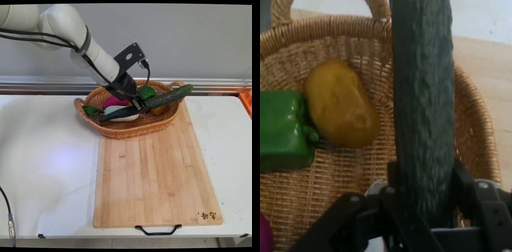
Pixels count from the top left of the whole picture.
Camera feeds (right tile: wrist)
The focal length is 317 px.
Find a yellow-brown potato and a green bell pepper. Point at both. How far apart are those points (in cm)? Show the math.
Yellow-brown potato: at (341, 105), depth ≈ 27.6 cm
Green bell pepper: at (265, 132), depth ≈ 26.6 cm
Difference across the image ≈ 6.6 cm
Depth difference = 27.6 - 26.6 = 1.0 cm
Total distance = sqrt(difference across the image^2 + depth difference^2) = sqrt(6.6^2 + 1.0^2) = 6.7 cm
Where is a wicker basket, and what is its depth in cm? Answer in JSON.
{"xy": [341, 31], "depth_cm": 29.3}
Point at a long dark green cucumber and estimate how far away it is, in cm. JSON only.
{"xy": [423, 99], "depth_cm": 14.5}
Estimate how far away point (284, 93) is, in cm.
28.1
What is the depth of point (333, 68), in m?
0.29
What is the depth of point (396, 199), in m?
0.13
